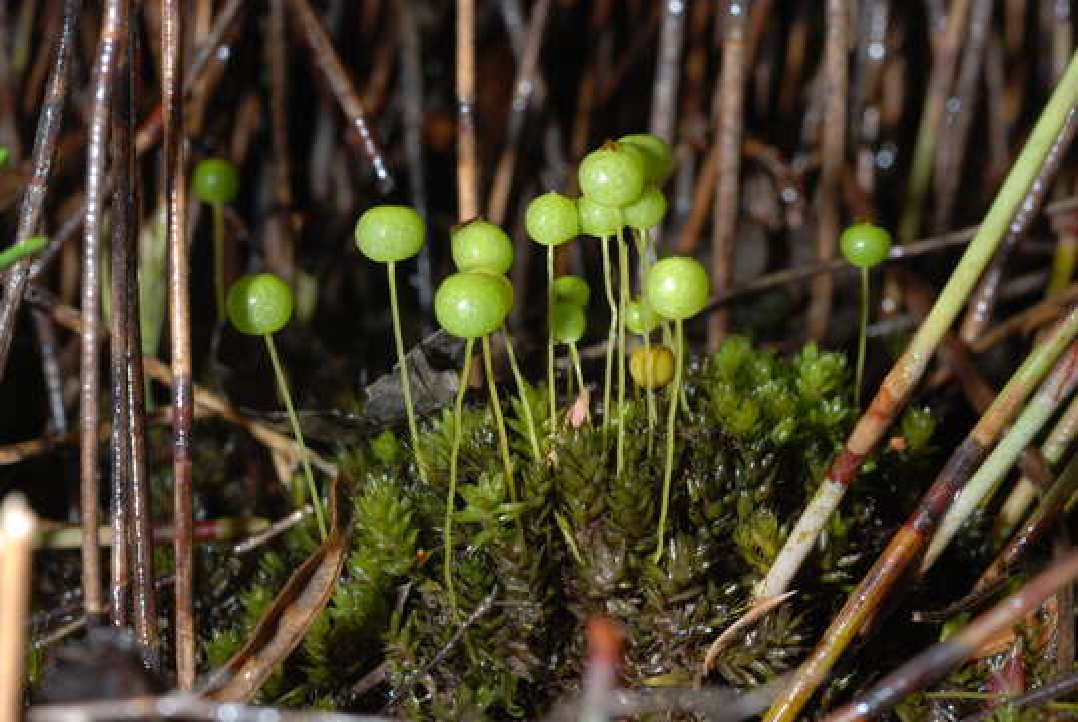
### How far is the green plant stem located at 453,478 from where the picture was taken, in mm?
61 millimeters

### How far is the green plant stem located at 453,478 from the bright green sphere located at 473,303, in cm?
0.8 centimeters

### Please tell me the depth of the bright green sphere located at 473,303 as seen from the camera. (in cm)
5.5 centimeters

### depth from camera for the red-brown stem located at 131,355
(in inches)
2.4 inches

